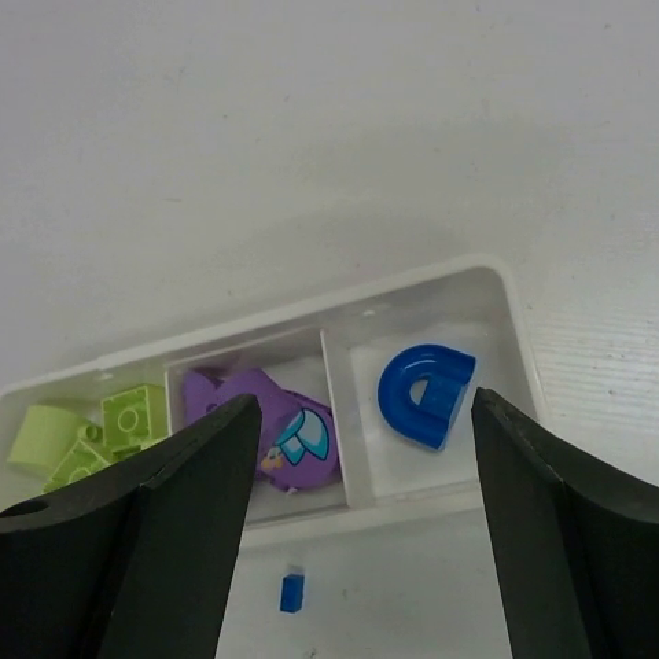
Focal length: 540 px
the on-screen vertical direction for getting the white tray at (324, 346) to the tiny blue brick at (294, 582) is down
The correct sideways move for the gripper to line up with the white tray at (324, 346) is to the left.
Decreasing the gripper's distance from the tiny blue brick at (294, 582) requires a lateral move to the left.
